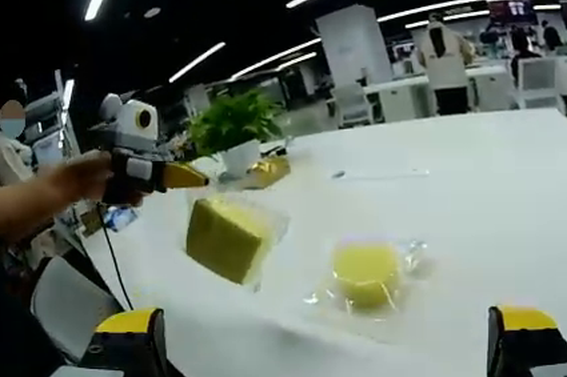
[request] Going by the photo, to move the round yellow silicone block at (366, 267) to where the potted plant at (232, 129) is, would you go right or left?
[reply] Left
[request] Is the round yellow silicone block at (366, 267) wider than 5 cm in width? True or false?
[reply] True
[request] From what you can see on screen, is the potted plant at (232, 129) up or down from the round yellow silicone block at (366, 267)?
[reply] Up
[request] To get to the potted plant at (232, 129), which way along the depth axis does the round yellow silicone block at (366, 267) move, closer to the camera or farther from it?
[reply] Farther
